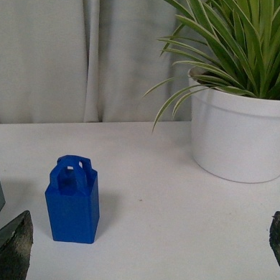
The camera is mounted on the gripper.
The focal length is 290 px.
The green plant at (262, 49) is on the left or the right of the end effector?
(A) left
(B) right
B
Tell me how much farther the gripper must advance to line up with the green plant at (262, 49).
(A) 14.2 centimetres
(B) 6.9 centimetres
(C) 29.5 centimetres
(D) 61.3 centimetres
C
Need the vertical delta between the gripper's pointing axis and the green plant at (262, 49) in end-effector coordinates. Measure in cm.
Up 0.5 centimetres.
